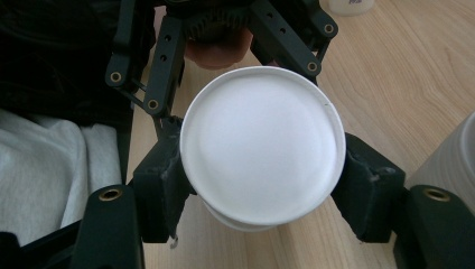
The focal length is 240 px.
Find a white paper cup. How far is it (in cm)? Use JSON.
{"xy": [262, 148], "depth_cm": 8.0}
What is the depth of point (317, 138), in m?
0.081
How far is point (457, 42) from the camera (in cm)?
24.3
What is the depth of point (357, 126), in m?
0.223
